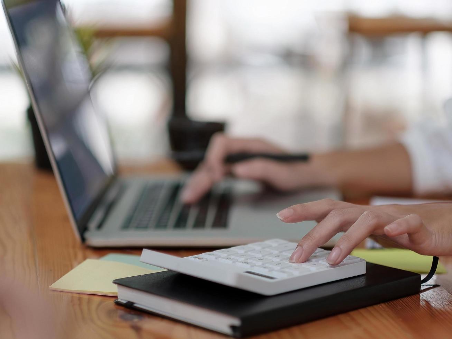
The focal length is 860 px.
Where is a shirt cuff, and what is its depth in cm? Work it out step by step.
Pixel: (422, 162)
Edge pixels: (411, 128), (431, 192)
Apparent span = sqrt((431 - 411)^2 + (192 - 128)^2) = 67 px
Physical span: about 8.0 cm
Distance from the camera = focal length * physical span / apparent span = 860 * 8.0 / 67 = 102.7 cm
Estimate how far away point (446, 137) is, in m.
1.02
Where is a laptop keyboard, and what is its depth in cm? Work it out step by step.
Pixel: (177, 212)
Edge pixels: (132, 210), (228, 209)
Apparent span = sqrt((228 - 132)^2 + (210 - 209)^2) = 96 px
Physical span: about 9.4 cm
Distance from the camera = focal length * physical span / apparent span = 860 * 9.4 / 96 = 84.2 cm
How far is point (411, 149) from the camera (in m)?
1.05
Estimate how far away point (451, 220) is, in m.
0.66
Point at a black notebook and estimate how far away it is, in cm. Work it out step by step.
Pixel: (260, 307)
Edge pixels: (116, 302), (418, 292)
Apparent span = sqrt((418 - 116)^2 + (302 - 292)^2) = 302 px
Physical span: about 20.4 cm
Distance from the camera = focal length * physical span / apparent span = 860 * 20.4 / 302 = 58.1 cm
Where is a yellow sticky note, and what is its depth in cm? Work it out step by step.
Pixel: (98, 276)
Edge pixels: (49, 286), (164, 270)
Apparent span = sqrt((164 - 49)^2 + (286 - 270)^2) = 116 px
Physical span: about 8.9 cm
Distance from the camera = focal length * physical span / apparent span = 860 * 8.9 / 116 = 66.0 cm
